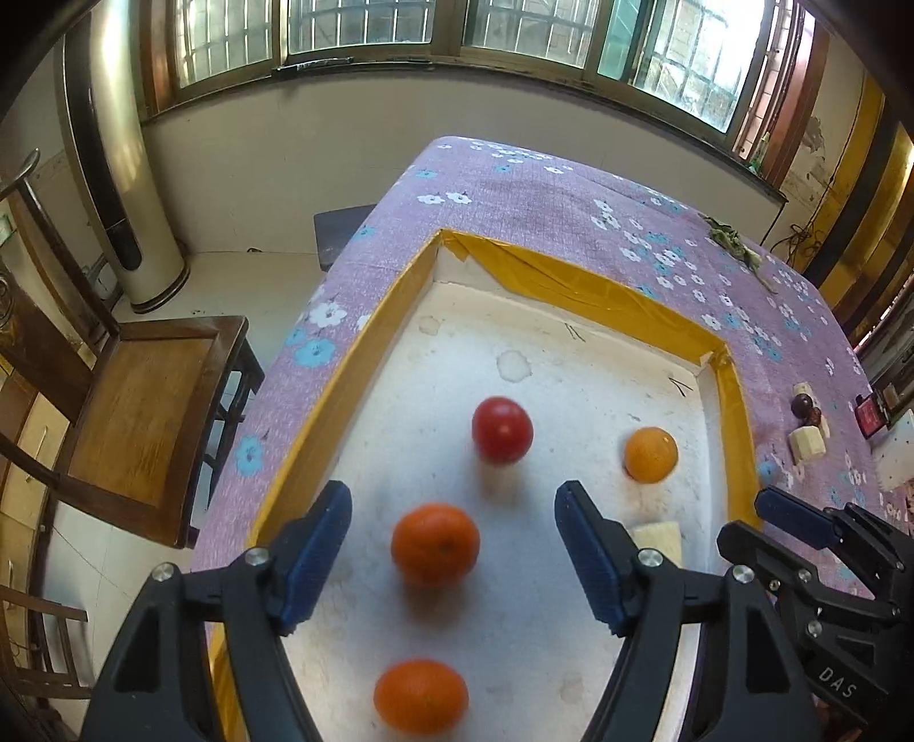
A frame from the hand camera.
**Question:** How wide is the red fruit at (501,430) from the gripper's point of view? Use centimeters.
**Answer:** 2.9

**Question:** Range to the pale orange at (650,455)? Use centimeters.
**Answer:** 16.0

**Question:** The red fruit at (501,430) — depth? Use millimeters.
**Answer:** 155

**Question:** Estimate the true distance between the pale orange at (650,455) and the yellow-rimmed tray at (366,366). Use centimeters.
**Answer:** 15.1

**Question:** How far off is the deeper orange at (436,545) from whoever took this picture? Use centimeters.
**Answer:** 12.0

